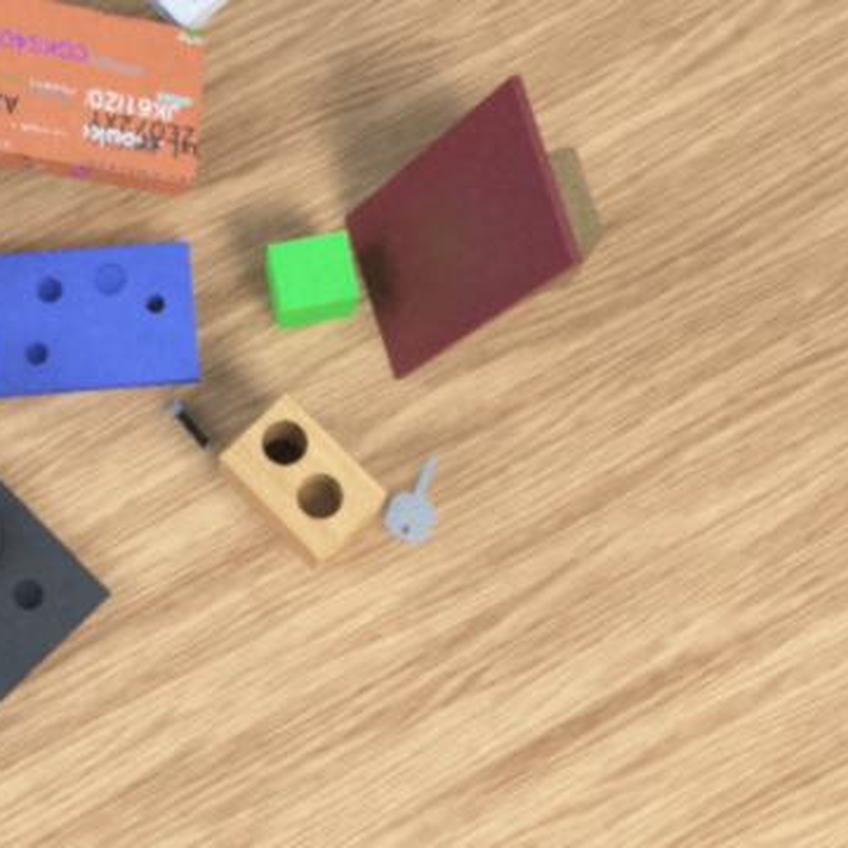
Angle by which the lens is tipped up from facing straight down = 11 degrees
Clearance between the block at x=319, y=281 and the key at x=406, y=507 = 84mm
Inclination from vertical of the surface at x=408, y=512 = 90 degrees
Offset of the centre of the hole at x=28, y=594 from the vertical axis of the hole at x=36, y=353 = 123mm
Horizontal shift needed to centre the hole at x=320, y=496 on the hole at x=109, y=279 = 158mm
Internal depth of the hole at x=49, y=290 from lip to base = 10mm
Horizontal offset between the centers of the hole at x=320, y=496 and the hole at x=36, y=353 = 162mm
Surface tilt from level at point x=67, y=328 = 0 degrees
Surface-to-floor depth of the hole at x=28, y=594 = 9mm
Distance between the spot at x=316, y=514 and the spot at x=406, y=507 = 56mm
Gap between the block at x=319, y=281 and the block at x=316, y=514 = 43mm
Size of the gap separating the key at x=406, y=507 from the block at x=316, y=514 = 4mm
